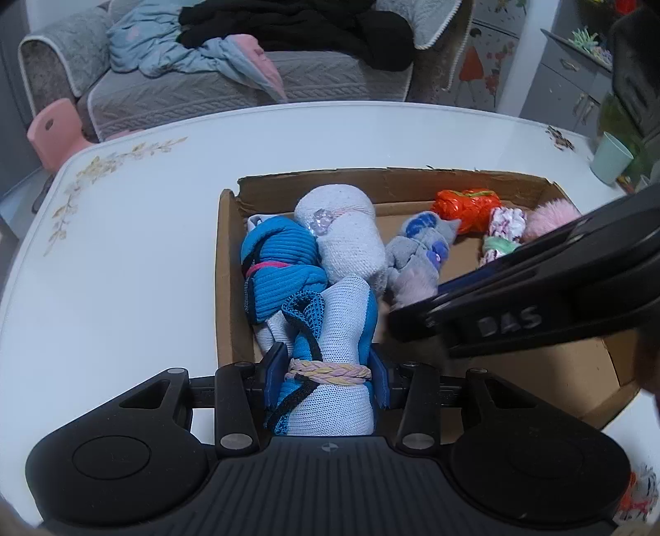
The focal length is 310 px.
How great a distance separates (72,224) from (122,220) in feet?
0.24

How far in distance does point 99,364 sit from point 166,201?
15.9 centimetres

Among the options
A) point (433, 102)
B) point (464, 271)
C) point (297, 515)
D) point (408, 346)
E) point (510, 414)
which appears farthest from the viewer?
point (433, 102)

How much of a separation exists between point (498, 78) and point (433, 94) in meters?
0.52

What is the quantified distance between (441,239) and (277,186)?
12.0 cm

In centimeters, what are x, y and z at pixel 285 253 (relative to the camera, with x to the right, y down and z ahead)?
(-2.5, -1.2, 16.7)

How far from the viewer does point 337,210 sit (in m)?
0.18

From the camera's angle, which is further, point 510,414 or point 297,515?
point 510,414

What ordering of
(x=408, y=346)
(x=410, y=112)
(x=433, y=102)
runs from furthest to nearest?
(x=433, y=102) → (x=410, y=112) → (x=408, y=346)

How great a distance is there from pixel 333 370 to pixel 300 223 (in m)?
0.11

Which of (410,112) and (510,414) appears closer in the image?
(510,414)

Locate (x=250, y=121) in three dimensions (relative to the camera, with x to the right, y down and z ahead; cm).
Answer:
(-10.0, -19.3, 34.0)

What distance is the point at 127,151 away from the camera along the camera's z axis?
0.994ft

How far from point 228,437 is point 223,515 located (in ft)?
0.08

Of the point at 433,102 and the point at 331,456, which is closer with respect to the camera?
the point at 331,456

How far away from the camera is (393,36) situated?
712 millimetres

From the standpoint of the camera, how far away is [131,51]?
65.9cm

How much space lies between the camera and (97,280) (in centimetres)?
20.0

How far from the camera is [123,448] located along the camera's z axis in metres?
0.05

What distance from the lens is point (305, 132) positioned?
0.33 meters

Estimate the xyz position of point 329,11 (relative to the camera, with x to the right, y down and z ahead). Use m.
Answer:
(-0.003, -0.891, 0.748)

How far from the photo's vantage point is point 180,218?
0.24 metres

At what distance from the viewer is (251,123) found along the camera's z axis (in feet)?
1.10
